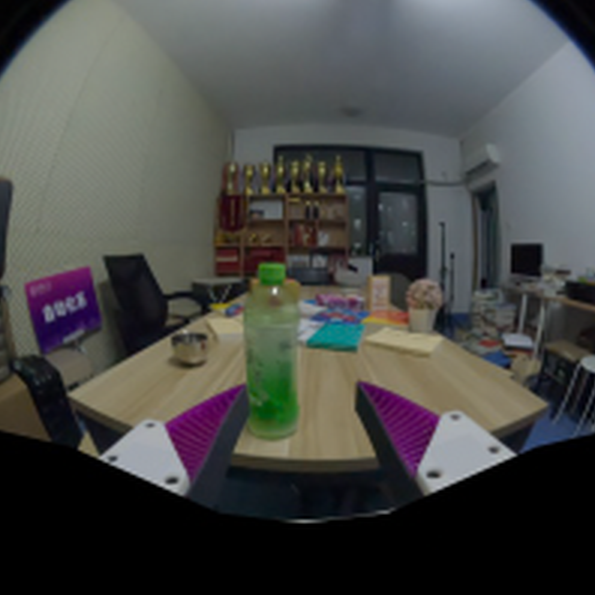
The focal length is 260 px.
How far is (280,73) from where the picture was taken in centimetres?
203.7

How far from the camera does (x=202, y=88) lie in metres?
2.170

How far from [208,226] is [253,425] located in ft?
10.836

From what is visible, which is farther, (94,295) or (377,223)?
(377,223)

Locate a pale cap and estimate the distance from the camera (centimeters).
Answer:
(271, 274), 28.4 centimeters

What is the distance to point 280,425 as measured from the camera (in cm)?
28.7

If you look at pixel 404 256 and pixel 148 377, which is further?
pixel 404 256

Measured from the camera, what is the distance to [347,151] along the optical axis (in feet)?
11.304

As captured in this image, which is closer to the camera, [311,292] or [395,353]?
[395,353]

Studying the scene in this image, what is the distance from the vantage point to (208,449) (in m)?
0.085

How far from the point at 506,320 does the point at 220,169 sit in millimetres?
3869

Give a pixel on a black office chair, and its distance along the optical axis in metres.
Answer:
(136, 289), 1.490 metres

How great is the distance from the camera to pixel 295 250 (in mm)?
3617

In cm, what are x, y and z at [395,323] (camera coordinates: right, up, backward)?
(31.4, -8.5, -80.5)

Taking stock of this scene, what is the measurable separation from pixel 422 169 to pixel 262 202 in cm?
250.4

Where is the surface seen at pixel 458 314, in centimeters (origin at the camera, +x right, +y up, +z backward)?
(258.5, -29.8, -366.6)

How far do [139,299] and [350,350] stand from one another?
1.453m

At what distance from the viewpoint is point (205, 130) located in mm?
2641

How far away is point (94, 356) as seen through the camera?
54.02 inches
